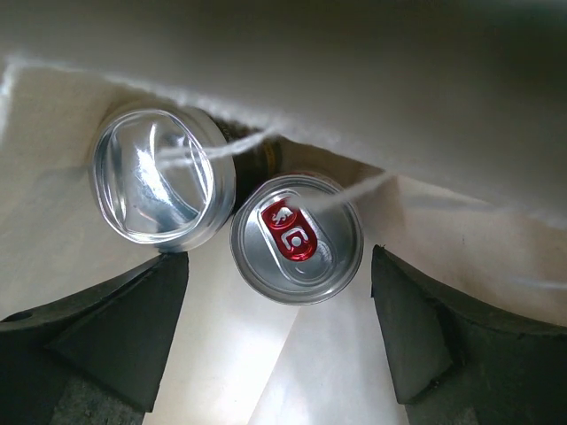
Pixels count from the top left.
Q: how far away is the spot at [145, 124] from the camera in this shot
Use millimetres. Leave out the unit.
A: 114
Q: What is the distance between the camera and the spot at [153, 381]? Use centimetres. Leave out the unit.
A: 11.1
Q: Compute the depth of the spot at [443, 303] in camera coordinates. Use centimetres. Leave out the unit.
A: 8.4
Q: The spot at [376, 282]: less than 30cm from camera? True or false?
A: true
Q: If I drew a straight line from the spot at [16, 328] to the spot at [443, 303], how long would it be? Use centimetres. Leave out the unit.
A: 8.9
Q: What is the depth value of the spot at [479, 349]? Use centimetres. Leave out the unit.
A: 6.1
